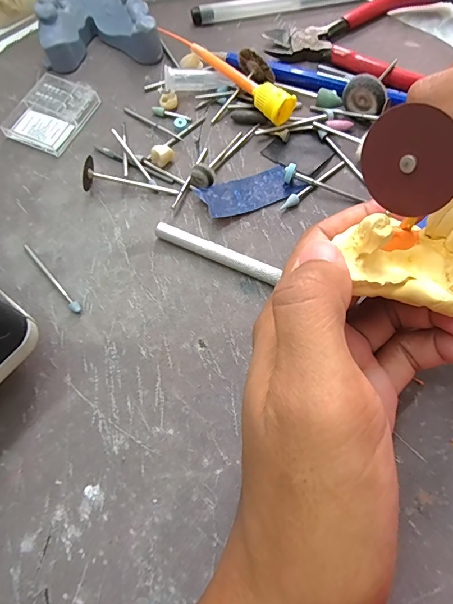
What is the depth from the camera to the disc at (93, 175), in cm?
20.0
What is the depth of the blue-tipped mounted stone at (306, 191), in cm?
20.9
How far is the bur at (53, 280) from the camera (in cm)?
18.4
